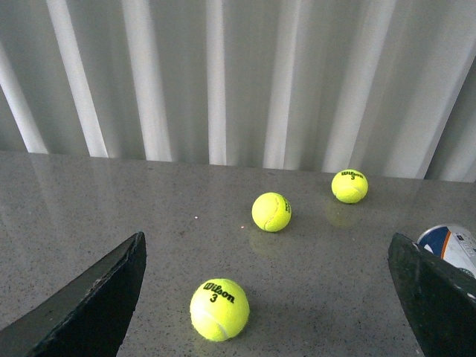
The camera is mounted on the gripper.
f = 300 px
Tell me the sideways distance I'd have to cover to line up with the can seen at (450,242). [mm] Right: 267 mm.
The can seen at (450,242) is how far from the camera? [mm] Approximately 381 mm.
